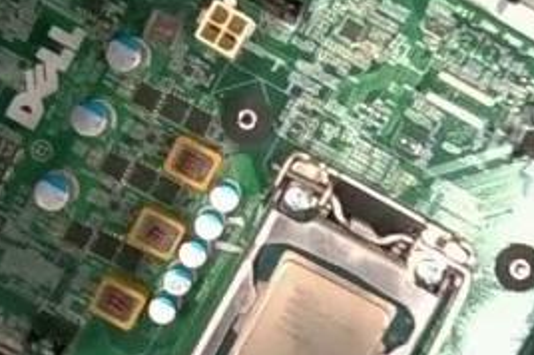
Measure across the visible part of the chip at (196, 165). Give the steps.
Real span ≈ 1.2 cm
Opposite edges: (169, 152), (215, 175)
Span in the image = sqrt((215 - 169)^2 + (175 - 152)^2) = 51 px
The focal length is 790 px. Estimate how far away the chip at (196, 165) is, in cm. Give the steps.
Depth = focal length * real span / span in the image = 790 * 1.2 / 51 = 18.6 cm
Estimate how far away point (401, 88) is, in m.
0.189
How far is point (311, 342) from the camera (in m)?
0.184
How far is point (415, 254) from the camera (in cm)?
18.9
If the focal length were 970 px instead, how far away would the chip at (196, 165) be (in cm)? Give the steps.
Depth = focal length * real span / span in the image = 970 * 1.2 / 51 = 22.8 cm
